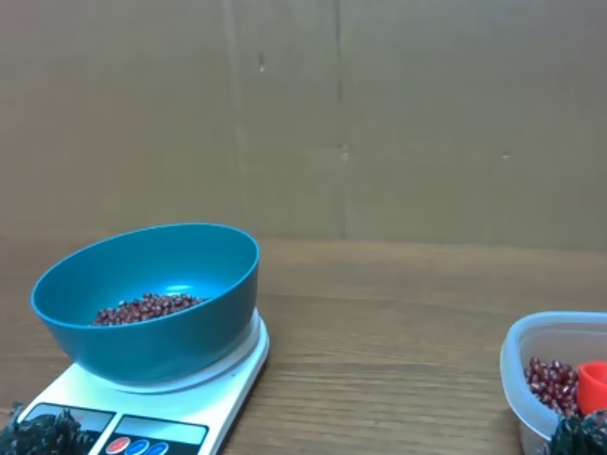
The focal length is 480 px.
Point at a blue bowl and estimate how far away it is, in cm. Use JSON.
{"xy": [194, 259], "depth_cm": 44.5}
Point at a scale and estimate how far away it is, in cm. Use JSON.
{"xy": [158, 426], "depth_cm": 32.8}
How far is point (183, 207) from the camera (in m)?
0.705
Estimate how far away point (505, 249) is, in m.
0.590
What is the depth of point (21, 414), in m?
0.379
